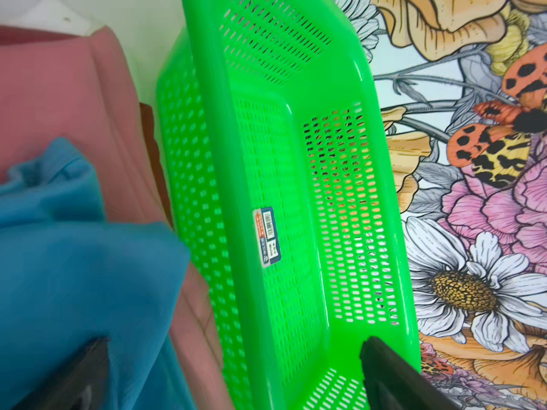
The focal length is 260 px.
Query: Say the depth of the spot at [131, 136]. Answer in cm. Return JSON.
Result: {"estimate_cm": 11.7}
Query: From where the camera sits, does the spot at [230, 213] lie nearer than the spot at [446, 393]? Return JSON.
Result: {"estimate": true}
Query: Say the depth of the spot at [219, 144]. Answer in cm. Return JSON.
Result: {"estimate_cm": 10.7}
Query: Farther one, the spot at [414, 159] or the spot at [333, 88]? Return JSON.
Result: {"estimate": "spot at [414, 159]"}
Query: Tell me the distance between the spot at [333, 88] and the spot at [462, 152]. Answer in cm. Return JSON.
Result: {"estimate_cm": 17.3}
